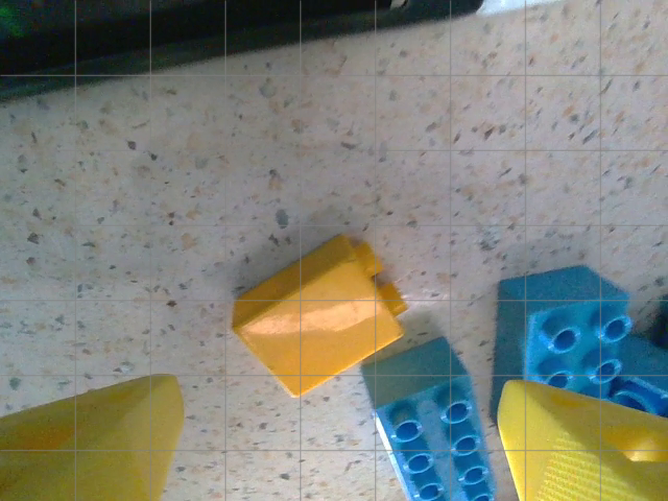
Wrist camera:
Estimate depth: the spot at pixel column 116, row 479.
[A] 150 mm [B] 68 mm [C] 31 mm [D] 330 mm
[B]
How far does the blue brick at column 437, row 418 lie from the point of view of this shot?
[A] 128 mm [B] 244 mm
[A]
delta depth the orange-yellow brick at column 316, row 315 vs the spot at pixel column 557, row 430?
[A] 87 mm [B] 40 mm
[B]
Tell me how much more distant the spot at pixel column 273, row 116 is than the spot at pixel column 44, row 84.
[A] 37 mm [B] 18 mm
[A]
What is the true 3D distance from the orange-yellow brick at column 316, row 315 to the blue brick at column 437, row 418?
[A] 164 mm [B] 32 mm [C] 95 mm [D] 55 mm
[D]
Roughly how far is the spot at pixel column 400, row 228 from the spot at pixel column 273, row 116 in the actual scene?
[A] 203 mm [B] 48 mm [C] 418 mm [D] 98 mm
[B]
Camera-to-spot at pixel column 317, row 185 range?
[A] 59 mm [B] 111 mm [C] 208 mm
[B]
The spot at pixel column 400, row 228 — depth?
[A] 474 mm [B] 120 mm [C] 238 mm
[B]
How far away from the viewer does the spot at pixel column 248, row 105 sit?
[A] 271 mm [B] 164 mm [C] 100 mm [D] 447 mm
[C]
